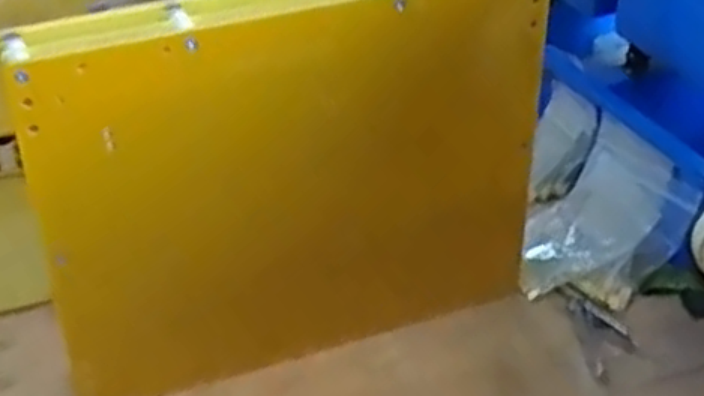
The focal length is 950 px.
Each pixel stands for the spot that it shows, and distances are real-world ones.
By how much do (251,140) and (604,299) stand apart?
225mm

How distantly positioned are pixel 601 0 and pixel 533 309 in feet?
0.63

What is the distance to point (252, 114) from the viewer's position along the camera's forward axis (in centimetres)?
41.7

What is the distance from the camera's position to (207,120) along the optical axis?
1.349ft

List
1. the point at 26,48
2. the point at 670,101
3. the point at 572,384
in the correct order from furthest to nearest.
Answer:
the point at 670,101 > the point at 572,384 > the point at 26,48

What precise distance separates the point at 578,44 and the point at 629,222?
8.19 inches

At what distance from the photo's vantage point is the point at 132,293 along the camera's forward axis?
0.46m

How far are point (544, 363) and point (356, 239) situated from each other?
0.11 metres

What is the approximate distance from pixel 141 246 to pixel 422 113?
146 mm

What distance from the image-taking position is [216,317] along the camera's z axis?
0.47 m

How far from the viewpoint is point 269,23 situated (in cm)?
39.6

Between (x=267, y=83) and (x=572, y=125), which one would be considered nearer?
(x=267, y=83)

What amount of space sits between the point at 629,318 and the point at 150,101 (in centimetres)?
28.8

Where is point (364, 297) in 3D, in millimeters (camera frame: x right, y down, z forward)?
(6, 50, 487)

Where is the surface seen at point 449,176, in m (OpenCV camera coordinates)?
(0.047, -0.011, 0.468)

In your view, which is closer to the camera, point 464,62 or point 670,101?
point 464,62

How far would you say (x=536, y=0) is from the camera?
44.9 centimetres

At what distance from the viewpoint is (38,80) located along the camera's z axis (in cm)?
36.5

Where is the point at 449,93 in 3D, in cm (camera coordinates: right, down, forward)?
(4.5, -4.9, 44.5)

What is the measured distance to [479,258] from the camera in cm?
50.8

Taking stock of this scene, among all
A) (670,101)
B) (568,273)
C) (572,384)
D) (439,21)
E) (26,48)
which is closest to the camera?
(26,48)

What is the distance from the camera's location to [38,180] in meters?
0.40

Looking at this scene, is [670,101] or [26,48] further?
[670,101]
